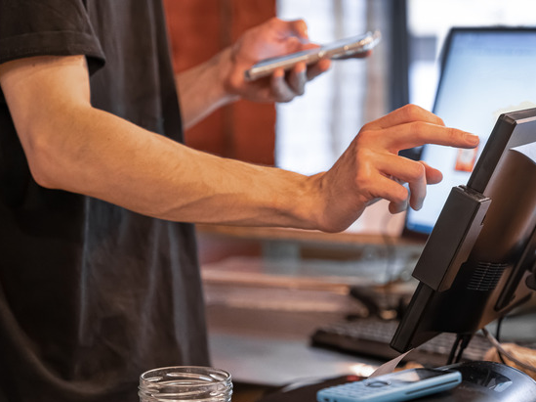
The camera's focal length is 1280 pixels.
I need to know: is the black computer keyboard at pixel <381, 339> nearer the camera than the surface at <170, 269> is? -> No.
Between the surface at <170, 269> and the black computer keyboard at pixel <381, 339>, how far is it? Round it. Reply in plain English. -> As the crow flies, the black computer keyboard at pixel <381, 339> to the surface at <170, 269> is 41 centimetres.
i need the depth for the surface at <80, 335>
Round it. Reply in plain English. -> In camera coordinates, the surface at <80, 335> has a depth of 157 centimetres.
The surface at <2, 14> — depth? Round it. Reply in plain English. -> The distance from the camera to the surface at <2, 14> is 139 centimetres.
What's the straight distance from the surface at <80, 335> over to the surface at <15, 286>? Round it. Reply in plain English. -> Going straight from the surface at <80, 335> to the surface at <15, 286> covers 10 centimetres.
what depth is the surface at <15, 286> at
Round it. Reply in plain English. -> The surface at <15, 286> lies at roughly 154 centimetres from the camera.
